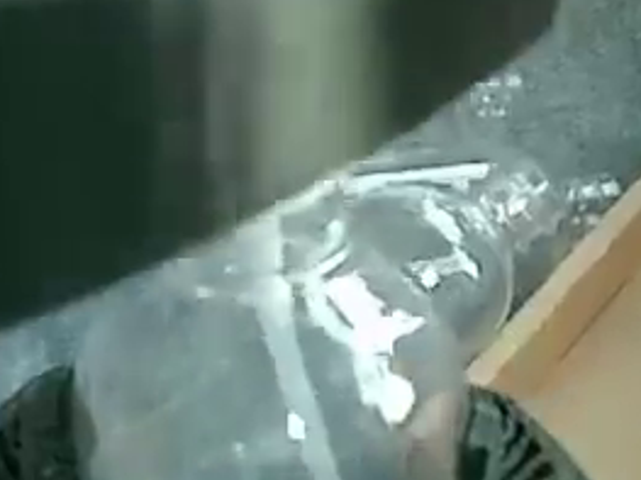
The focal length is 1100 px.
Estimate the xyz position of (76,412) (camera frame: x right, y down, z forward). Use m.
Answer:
(-0.024, 0.017, 0.109)

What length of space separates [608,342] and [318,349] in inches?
7.77

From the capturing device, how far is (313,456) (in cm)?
10.4

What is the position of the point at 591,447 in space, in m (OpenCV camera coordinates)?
(0.064, 0.049, 0.265)

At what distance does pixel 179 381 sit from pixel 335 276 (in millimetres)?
18

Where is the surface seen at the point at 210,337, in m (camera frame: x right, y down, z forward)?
(-0.010, 0.009, 0.102)

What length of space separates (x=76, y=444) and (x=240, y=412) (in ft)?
0.058

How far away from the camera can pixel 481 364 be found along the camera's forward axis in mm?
230

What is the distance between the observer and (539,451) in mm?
111

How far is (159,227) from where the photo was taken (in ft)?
0.206

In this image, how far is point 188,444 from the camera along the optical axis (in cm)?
10.4

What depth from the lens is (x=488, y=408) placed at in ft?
0.384

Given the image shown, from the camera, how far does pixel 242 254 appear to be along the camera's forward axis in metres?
0.100

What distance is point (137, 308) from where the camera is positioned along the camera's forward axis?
0.343 feet

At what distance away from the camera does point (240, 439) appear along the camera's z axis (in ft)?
0.339

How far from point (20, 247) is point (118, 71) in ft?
0.036

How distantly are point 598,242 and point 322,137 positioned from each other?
7.67 inches

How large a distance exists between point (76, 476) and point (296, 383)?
0.024 meters
